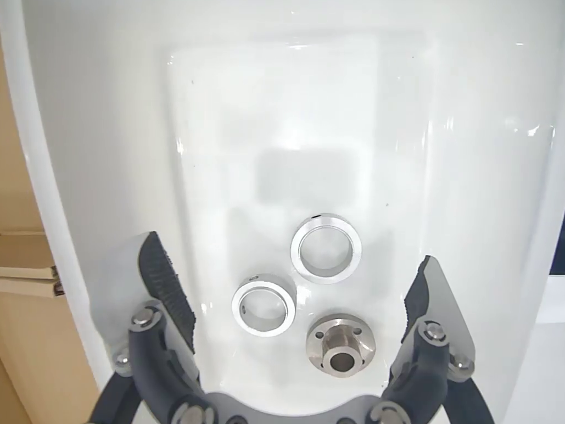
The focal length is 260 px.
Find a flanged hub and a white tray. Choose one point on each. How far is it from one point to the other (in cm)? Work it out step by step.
Flanged hub: pixel (341, 344), depth ≈ 19.7 cm
White tray: pixel (114, 173), depth ≈ 18.2 cm
Gap across the image ≈ 20.6 cm
Depth gap = 19.7 − 18.2 = 1.5 cm
Straight-line distance = √(gap across the image² + depth gap²) = √(20.6² + 1.5²) = 20.7 cm
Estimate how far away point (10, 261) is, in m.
0.154
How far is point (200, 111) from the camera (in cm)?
17.3
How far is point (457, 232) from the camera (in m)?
0.182
